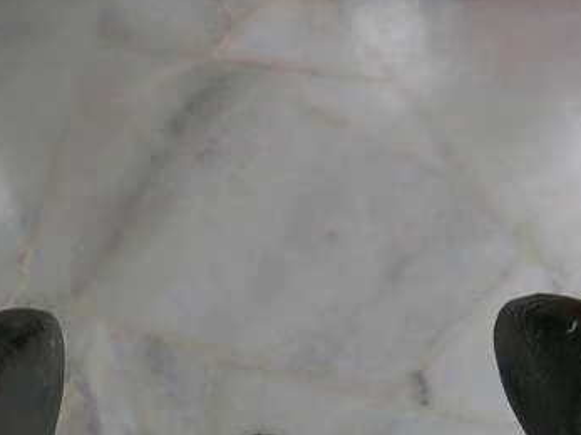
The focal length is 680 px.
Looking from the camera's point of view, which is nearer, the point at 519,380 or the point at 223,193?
the point at 519,380

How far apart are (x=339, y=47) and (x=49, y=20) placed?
35.6 cm

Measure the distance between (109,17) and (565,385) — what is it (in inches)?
31.46

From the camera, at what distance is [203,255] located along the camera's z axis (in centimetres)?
69.0

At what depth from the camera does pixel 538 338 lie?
93 mm

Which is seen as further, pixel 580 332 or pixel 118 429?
pixel 118 429

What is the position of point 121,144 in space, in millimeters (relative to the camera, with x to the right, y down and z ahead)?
(-189, -80, 744)

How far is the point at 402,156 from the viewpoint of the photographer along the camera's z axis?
0.70 metres

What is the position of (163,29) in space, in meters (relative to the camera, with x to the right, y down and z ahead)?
(-0.147, -0.212, 0.781)

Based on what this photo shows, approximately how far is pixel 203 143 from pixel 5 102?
0.867ft

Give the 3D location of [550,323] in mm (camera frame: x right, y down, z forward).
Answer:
(33, 14, 91)

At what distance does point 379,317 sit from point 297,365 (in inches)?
3.53

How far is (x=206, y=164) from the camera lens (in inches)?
28.30

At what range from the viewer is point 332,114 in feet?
2.36

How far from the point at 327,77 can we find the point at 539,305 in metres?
0.65

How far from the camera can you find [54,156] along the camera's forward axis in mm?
755

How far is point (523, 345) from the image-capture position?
9.8 cm

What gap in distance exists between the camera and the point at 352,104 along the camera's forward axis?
720 millimetres

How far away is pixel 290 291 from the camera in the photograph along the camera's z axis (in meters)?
0.67

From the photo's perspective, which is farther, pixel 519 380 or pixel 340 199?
pixel 340 199

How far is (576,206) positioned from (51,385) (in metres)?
0.64
